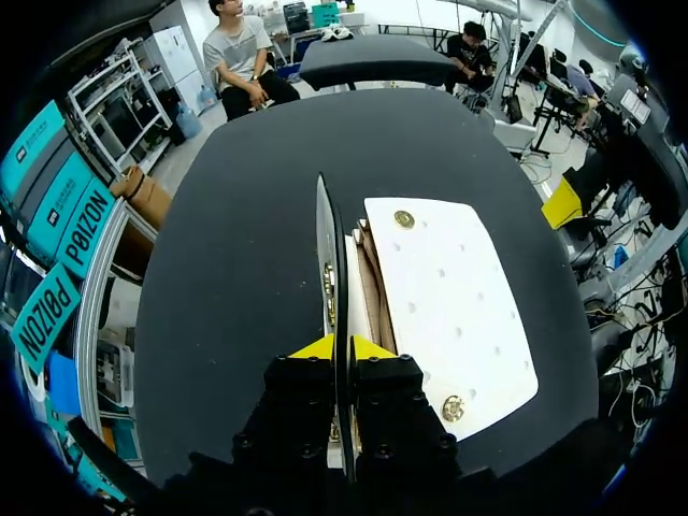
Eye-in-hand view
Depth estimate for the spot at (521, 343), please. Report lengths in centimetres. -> 13.3 centimetres
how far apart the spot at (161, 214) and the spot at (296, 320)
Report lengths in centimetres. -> 93.3 centimetres
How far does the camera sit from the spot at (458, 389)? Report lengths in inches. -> 4.6 inches
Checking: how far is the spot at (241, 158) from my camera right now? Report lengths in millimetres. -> 405 millimetres
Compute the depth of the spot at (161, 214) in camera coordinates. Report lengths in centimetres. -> 74.6 centimetres
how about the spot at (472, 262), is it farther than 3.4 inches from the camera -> yes
